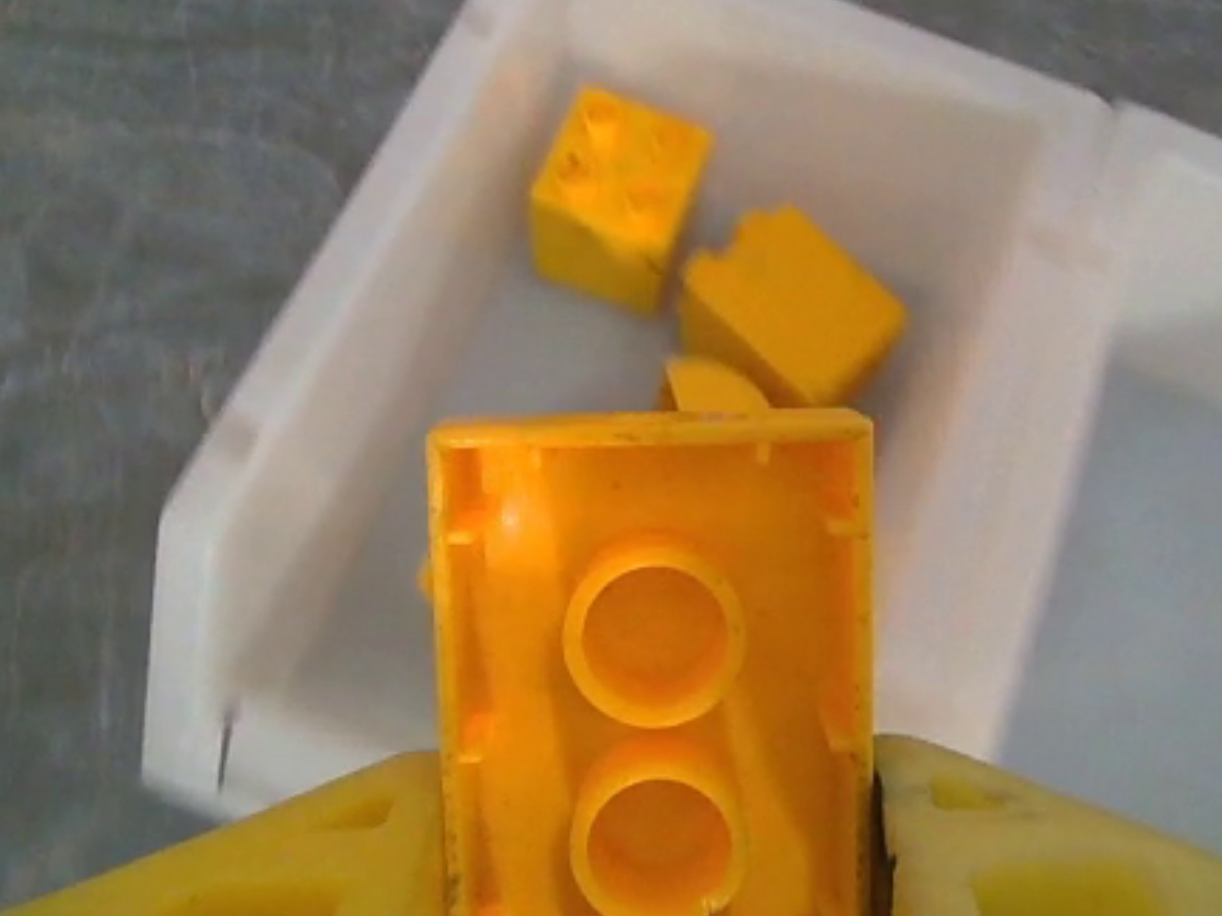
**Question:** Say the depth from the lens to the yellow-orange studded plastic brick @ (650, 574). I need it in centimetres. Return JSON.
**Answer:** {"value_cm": 8.0}

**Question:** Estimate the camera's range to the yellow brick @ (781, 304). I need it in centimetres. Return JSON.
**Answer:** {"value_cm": 23.8}

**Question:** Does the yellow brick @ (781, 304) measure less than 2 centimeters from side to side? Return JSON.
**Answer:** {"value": false}

